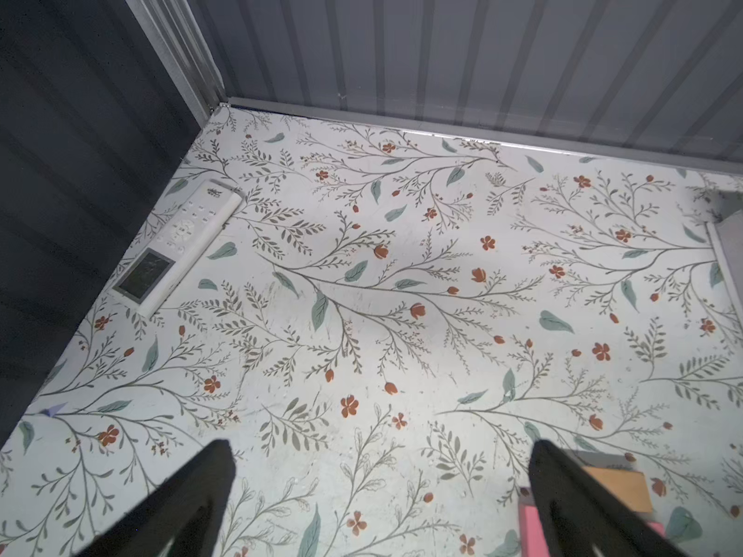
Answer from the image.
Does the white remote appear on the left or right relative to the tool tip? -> left
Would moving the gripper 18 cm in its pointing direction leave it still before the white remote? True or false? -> true
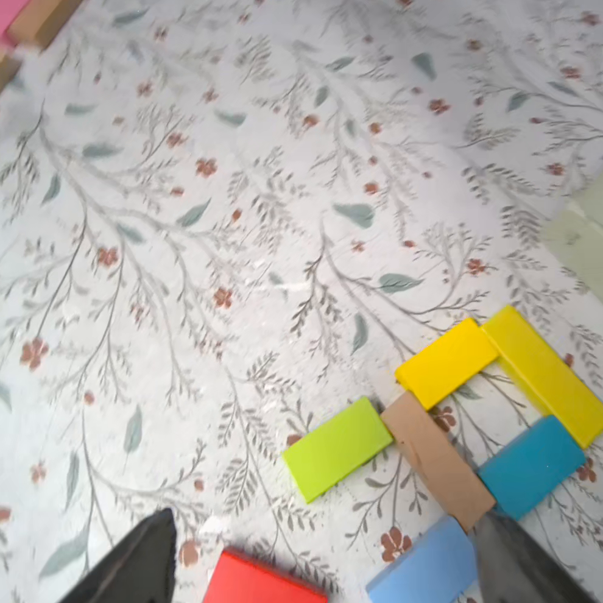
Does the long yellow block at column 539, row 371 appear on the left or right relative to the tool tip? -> right
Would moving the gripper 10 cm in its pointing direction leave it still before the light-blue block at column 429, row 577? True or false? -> false
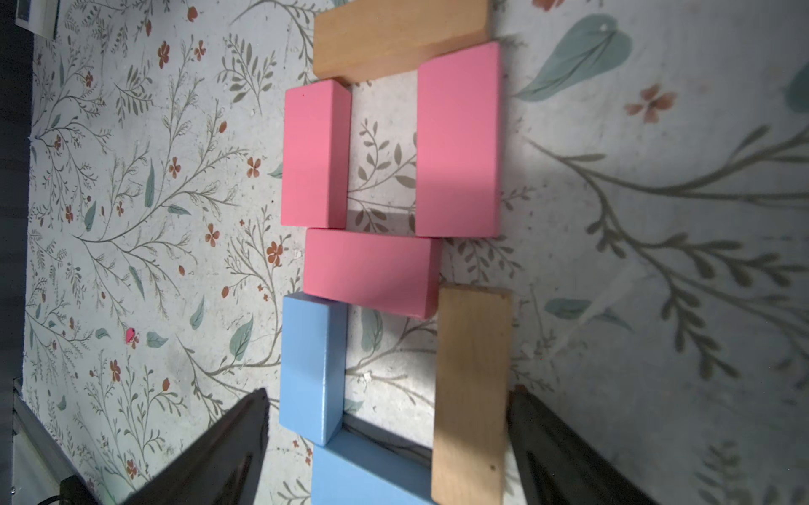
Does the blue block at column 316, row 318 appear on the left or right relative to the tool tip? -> left
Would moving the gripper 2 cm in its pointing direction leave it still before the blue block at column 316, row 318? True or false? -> true
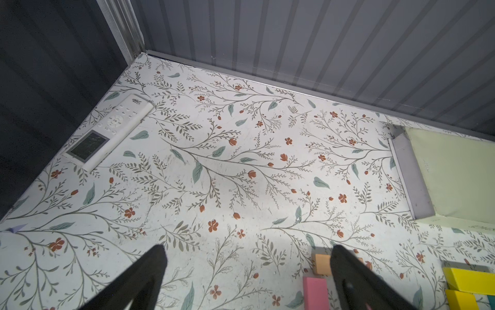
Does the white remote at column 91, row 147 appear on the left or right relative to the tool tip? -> left
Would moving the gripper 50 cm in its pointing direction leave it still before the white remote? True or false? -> false
